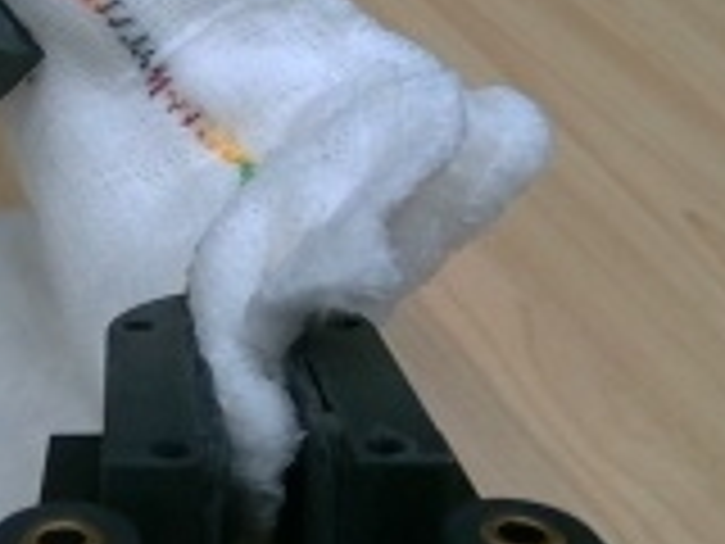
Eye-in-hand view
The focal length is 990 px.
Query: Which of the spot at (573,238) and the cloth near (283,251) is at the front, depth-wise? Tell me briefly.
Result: The cloth near (283,251).
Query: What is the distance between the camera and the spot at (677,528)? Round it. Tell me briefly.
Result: Close to 21 centimeters.
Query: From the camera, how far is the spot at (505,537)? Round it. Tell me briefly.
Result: Somewhere near 8 centimeters.
